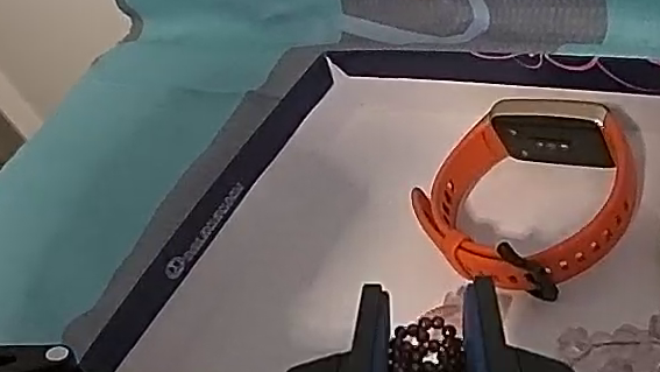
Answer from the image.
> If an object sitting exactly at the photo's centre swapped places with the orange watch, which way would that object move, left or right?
Right.
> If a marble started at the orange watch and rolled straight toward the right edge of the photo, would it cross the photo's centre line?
No.
